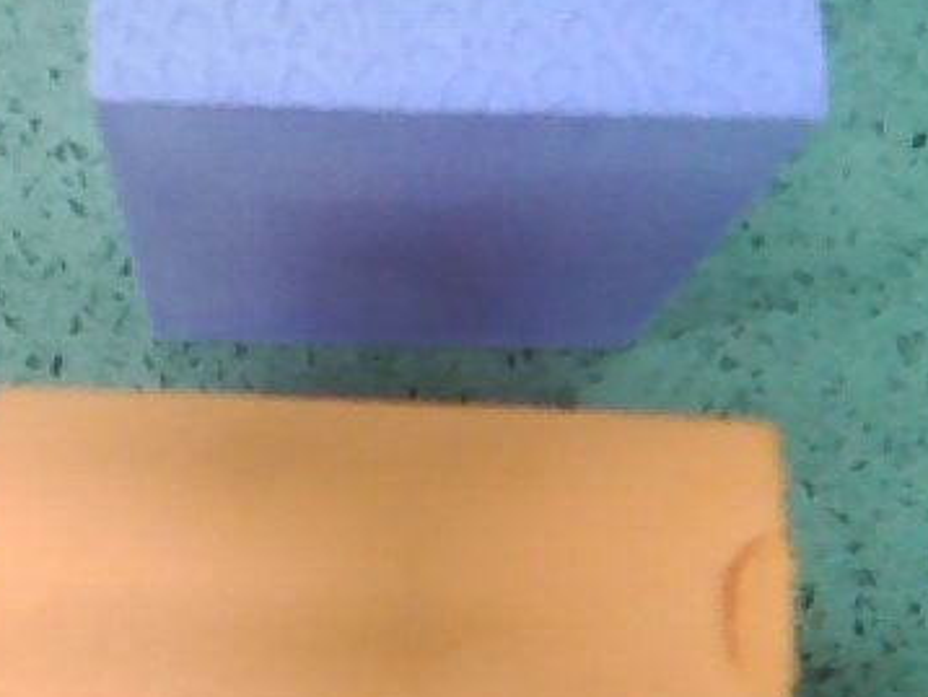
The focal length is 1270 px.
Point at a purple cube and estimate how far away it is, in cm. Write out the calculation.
Position in the image: (364, 154)
Opposite edges: (110, 156), (789, 156)
Span in the image = 789 − 110 = 679 px
Actual span ≈ 6.0 cm
Depth = focal length × actual span / span in the image = 1270 × 6.0 / 679 = 11.2 cm
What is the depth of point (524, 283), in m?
0.143
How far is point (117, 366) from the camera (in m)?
0.162
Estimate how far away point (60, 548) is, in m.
0.088
